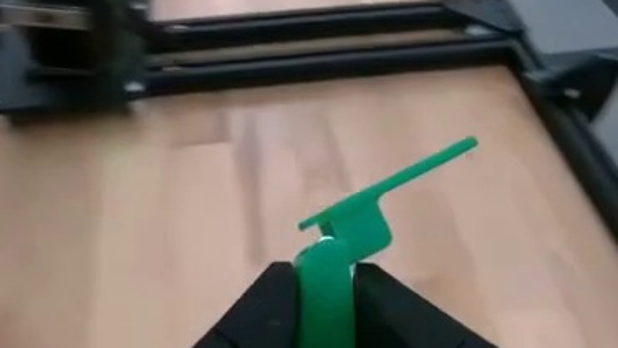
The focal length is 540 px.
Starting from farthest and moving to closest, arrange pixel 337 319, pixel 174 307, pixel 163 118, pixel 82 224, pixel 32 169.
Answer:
pixel 163 118
pixel 32 169
pixel 82 224
pixel 174 307
pixel 337 319

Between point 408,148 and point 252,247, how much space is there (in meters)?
0.143

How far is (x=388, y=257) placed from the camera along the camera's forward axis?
1.131 ft

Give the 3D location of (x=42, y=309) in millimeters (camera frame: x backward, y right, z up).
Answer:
(-309, -160, -81)

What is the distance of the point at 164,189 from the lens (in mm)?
371

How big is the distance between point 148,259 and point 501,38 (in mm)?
339

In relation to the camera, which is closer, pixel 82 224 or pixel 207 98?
pixel 82 224

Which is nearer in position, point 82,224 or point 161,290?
point 161,290

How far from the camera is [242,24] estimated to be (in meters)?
0.463

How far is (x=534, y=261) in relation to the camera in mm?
348

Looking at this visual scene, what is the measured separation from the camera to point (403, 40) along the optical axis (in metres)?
0.467

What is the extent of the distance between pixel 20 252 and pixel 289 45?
266mm

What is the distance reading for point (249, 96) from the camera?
0.436m

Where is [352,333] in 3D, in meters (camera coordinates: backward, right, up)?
(-0.092, 0.007, -0.027)

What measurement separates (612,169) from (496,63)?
138 millimetres

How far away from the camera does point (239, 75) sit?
0.435 meters

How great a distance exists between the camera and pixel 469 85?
45.6cm

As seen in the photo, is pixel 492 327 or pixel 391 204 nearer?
pixel 492 327

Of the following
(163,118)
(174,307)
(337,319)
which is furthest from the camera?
(163,118)

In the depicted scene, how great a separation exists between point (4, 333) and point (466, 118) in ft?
1.161

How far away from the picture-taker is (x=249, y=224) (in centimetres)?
35.6

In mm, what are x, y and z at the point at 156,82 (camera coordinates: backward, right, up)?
(-423, -121, 73)
